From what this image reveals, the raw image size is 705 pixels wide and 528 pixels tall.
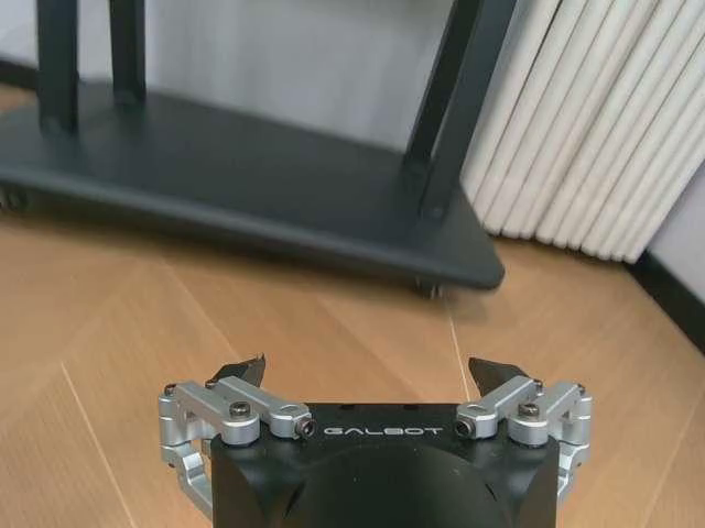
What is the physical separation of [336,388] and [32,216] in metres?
0.46

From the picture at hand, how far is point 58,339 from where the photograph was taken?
0.41 meters

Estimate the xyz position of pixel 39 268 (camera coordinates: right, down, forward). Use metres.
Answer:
(-0.348, 0.000, 0.481)

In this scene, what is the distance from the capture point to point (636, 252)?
826mm

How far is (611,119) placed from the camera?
2.322ft

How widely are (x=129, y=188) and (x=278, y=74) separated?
45.3 cm

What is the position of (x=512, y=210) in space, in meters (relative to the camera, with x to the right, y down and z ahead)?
(0.302, -0.106, 0.788)

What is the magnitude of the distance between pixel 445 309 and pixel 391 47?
51.7cm

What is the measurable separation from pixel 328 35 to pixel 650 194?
65.3cm

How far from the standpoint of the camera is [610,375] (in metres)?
0.58

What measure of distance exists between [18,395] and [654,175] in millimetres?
942

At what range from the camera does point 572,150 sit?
74.2cm

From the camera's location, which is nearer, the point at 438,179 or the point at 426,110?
the point at 438,179

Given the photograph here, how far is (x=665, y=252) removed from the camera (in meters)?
0.80

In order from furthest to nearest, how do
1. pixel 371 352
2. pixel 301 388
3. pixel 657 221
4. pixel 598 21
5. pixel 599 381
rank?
pixel 657 221 → pixel 598 21 → pixel 599 381 → pixel 371 352 → pixel 301 388

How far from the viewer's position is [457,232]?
0.62m

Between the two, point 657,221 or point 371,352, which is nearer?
point 371,352

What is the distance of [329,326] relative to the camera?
0.52m

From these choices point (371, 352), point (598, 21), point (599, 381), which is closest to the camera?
point (371, 352)

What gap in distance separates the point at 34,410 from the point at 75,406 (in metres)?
0.03

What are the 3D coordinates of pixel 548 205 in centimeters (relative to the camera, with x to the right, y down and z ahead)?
(37.0, -11.7, 79.3)

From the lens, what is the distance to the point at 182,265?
549mm

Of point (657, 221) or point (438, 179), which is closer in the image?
point (438, 179)
